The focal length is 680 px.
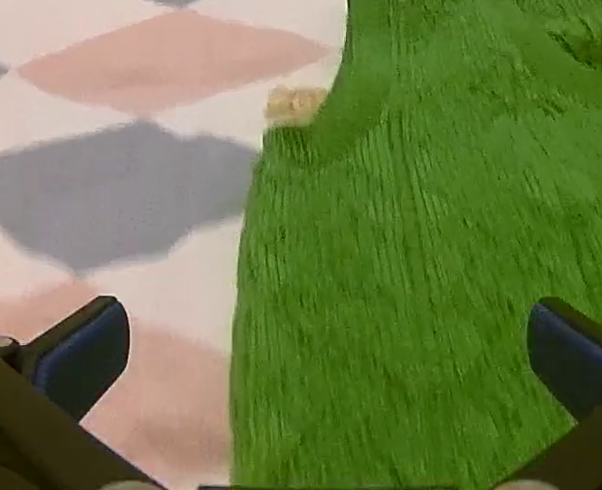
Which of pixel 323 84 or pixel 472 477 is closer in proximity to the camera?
pixel 472 477

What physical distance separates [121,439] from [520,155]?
0.731ft

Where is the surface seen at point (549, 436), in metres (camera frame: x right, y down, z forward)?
(0.084, 0.068, 0.216)

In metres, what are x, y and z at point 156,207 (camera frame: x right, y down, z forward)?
(-0.074, -0.018, 0.341)

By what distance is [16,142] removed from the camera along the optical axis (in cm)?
39.0

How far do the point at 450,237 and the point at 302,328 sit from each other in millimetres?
74

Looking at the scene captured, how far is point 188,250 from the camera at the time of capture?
0.32 m

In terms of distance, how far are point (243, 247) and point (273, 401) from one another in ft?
0.26

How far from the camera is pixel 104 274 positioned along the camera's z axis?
12.08 inches

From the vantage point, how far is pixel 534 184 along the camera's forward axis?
0.30 m

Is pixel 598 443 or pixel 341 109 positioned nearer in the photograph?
pixel 598 443

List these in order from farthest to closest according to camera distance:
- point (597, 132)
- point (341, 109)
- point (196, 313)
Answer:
point (341, 109) > point (597, 132) > point (196, 313)

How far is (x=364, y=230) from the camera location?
0.938ft

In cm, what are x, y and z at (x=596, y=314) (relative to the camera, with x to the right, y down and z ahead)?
(11.4, 3.0, 24.6)

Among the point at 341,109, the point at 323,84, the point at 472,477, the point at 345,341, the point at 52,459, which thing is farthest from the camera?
the point at 323,84

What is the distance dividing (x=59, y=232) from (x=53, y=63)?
188 mm

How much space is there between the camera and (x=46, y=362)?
103mm

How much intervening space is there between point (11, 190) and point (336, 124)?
0.605 feet

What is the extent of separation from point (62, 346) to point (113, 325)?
0.063ft

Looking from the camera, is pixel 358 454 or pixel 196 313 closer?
pixel 358 454

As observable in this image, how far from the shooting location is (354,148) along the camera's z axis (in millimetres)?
333

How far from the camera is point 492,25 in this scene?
400 mm

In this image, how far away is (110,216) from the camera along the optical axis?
0.34m
